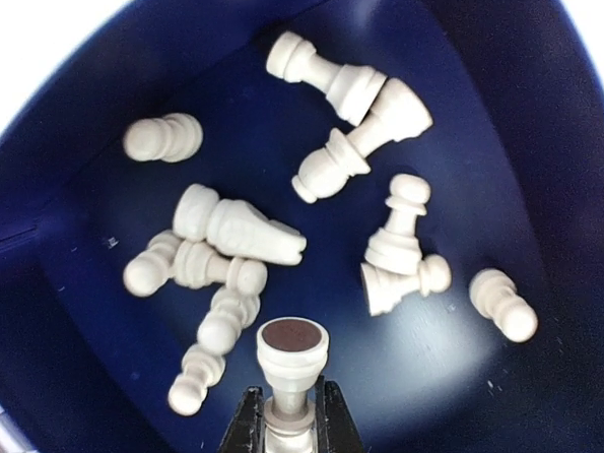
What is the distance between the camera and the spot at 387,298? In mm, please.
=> Roughly 100mm
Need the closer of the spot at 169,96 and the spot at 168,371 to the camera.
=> The spot at 169,96
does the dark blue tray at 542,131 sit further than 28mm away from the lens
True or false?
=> True
